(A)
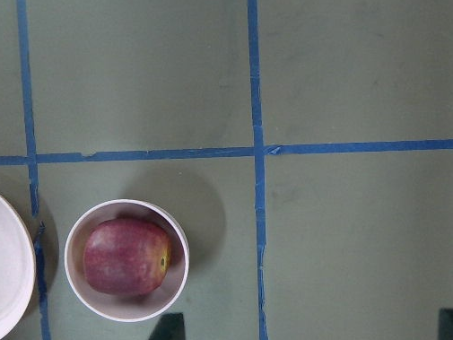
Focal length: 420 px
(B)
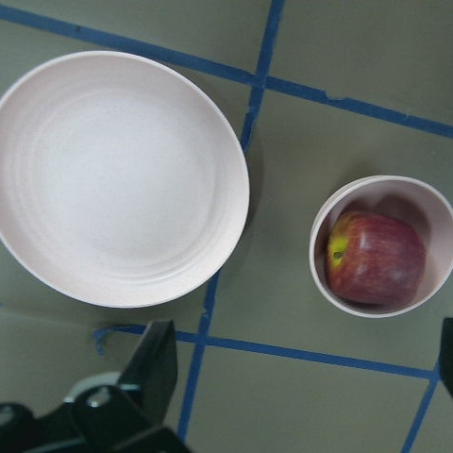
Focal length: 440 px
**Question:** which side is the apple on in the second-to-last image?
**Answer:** left

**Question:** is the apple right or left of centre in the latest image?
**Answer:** right

